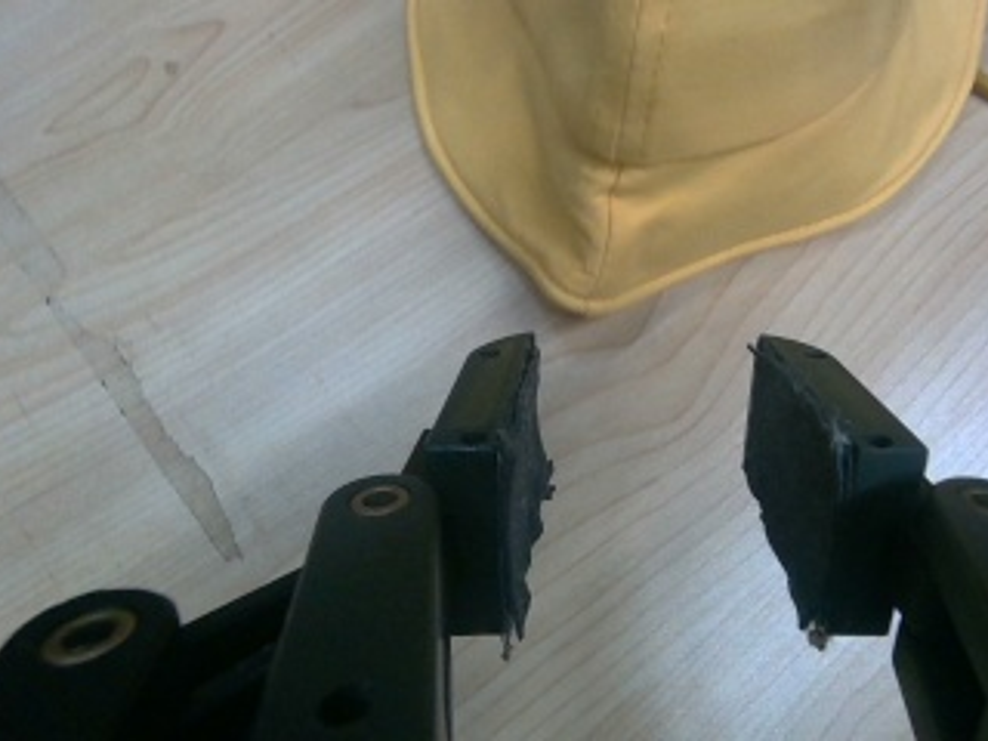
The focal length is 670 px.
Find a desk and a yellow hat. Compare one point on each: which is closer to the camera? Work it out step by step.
Desk: at (208, 310), depth ≈ 19.0 cm
Yellow hat: at (671, 125), depth ≈ 14.1 cm
Compare the depths: 14.1 < 19.0
Closer to the camera: yellow hat
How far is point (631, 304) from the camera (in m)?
0.179
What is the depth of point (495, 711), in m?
0.169
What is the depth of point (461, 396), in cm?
8.9
